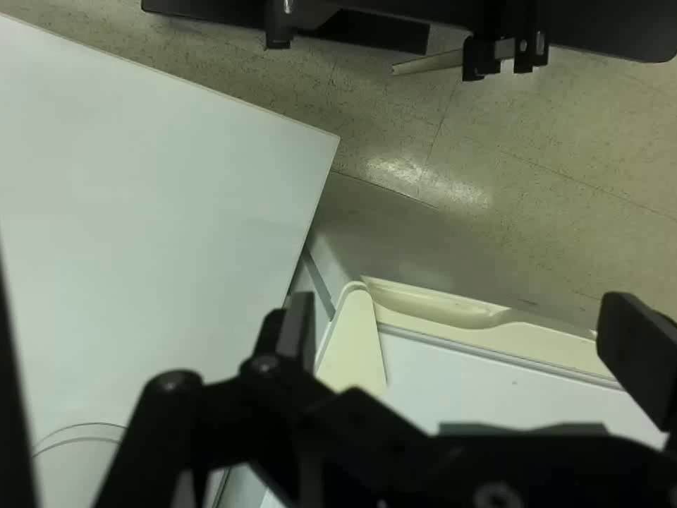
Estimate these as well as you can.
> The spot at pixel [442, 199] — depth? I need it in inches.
Approximately 63.3 in.
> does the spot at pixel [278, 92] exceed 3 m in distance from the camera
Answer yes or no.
No.
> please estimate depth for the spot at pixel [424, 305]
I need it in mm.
I'd say 557 mm.
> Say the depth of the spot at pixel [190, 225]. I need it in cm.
Around 60.7 cm.
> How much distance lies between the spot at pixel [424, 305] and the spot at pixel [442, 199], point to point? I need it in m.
Approximately 1.101 m.
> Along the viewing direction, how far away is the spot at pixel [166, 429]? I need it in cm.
Approximately 9.5 cm.
